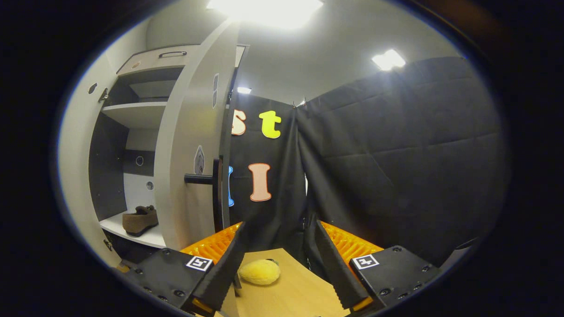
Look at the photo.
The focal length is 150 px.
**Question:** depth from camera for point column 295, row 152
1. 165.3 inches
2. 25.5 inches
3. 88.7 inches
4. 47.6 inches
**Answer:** 4

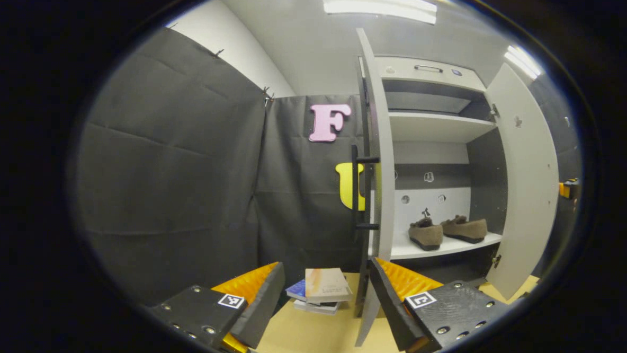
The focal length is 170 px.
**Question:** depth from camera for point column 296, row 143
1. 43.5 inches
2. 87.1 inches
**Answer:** 1

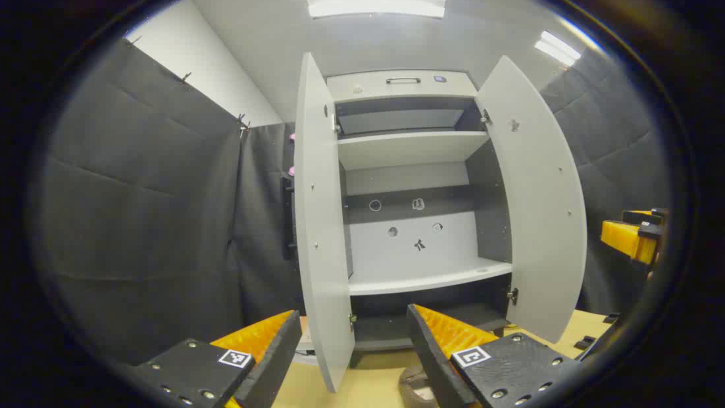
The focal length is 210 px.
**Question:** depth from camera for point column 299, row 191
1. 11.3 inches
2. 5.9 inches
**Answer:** 1

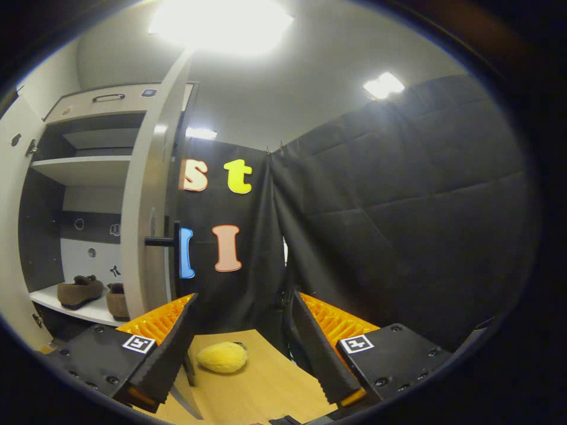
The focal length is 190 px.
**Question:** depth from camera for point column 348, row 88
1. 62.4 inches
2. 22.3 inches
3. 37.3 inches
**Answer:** 1

